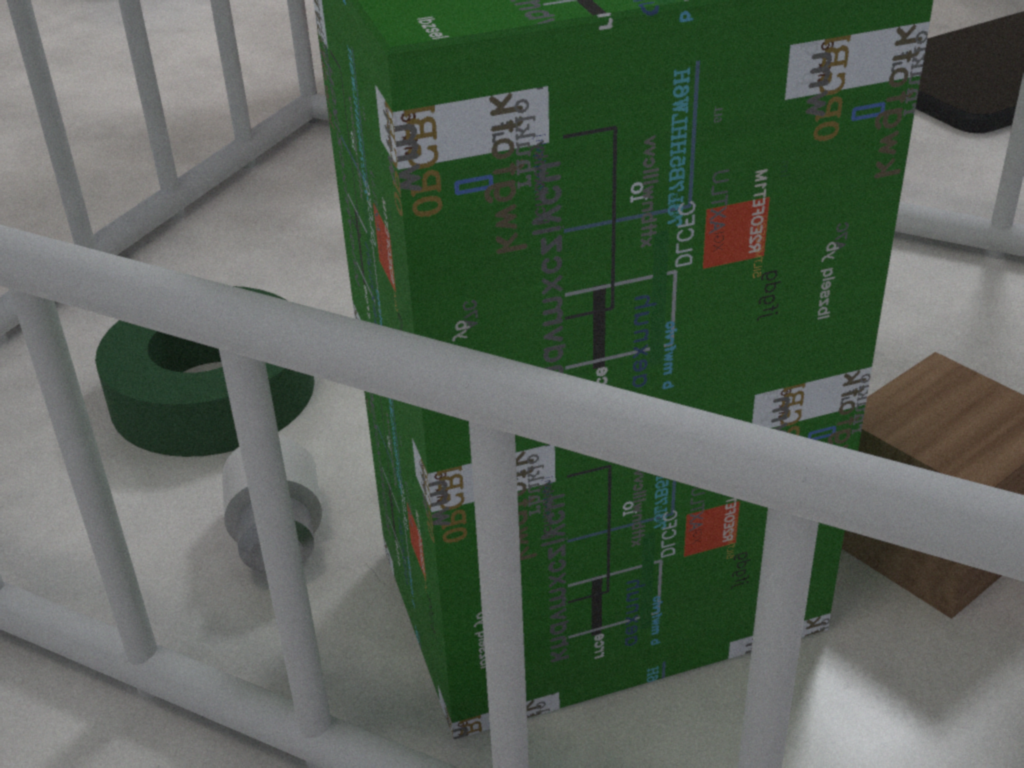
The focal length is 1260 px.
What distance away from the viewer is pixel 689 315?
0.754ft

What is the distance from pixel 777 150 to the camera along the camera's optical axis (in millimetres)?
215

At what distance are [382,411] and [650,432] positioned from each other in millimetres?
109

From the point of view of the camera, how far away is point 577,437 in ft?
0.58

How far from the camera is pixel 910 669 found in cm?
28.9

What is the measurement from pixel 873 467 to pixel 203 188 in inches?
14.45

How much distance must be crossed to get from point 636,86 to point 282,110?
0.35 metres

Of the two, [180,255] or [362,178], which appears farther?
[180,255]

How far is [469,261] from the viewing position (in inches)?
8.19

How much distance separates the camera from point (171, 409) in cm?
35.0

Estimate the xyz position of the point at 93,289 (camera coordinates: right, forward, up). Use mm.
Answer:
(-71, 212, 16)

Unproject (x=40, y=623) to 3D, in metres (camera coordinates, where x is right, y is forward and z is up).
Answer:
(-0.111, 0.295, -0.056)

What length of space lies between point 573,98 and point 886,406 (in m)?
0.14

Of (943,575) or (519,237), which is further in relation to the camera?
(943,575)

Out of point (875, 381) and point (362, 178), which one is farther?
point (875, 381)

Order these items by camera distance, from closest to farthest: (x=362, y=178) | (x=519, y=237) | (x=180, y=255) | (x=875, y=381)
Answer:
(x=519, y=237) → (x=362, y=178) → (x=875, y=381) → (x=180, y=255)

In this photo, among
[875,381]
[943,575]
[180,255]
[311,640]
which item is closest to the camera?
[311,640]

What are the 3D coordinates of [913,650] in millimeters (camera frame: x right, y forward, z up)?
(94, 294, -62)

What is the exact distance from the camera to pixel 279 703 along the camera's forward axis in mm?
272

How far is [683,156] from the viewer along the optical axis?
0.689ft

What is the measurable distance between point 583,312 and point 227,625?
13.9 cm

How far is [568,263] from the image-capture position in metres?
0.21

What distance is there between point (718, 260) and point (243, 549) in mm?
146
